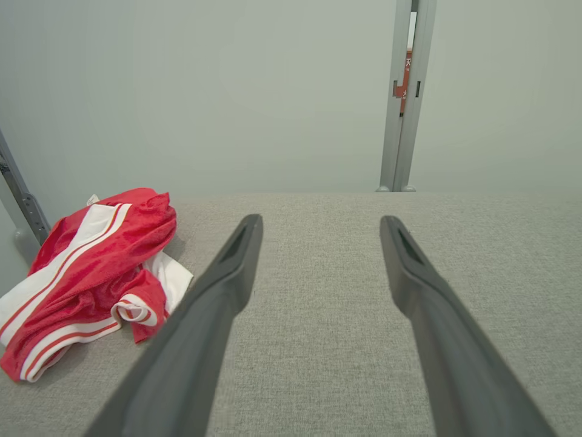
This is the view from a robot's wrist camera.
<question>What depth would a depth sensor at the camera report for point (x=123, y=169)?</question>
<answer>797 mm</answer>
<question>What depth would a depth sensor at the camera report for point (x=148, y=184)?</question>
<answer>813 mm</answer>
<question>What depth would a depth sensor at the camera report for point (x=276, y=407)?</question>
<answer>198 mm</answer>
